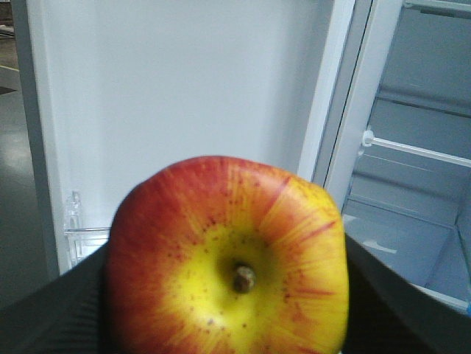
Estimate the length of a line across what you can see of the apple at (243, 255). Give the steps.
Actual span ~ 5.8 cm
Edge pixels: (107, 255), (345, 255)
Span in pixels = 345 - 107 = 238 px
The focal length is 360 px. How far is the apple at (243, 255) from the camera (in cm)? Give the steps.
Distance from the camera = focal length * actual span / span in pixels = 360 * 5.8 / 238 = 8.8 cm
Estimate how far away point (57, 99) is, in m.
0.367
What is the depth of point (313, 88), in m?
0.416
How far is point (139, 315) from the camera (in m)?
0.070
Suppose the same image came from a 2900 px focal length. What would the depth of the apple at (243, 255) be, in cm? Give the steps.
Distance from the camera = focal length * actual span / span in pixels = 2900 * 5.8 / 238 = 70.7 cm
